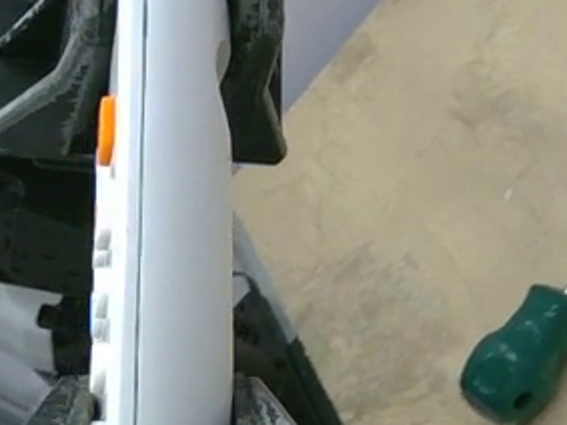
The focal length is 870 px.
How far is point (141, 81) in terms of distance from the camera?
128 mm

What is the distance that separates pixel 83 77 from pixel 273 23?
0.039 m

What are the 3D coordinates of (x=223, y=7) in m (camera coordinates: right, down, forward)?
(-0.010, -0.033, 0.142)

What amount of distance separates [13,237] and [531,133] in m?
0.278

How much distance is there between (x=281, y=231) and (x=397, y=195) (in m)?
0.111

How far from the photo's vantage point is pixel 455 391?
0.413 metres

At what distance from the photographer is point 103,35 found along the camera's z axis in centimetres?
14.7

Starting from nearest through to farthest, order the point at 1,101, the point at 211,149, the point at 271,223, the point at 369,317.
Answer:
1. the point at 211,149
2. the point at 1,101
3. the point at 369,317
4. the point at 271,223

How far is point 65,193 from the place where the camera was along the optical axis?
1.103 feet

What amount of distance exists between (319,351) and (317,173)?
16.1 centimetres

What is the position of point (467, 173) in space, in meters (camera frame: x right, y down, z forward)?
(0.100, -0.021, 0.500)

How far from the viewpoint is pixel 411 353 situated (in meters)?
0.452

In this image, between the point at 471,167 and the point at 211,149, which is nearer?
the point at 211,149

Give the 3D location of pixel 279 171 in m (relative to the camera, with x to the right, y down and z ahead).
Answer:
(-0.005, -0.031, 0.675)

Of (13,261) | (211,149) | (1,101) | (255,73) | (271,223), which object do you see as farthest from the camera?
(271,223)

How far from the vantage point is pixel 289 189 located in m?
0.647

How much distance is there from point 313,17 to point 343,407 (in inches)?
14.79

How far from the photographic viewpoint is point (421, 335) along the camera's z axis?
1.482ft

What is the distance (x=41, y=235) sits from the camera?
1.124ft

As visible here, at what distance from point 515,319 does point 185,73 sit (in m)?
0.275

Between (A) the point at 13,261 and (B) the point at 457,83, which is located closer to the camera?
(A) the point at 13,261

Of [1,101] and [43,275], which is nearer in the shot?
[1,101]

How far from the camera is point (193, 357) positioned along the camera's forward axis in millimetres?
117
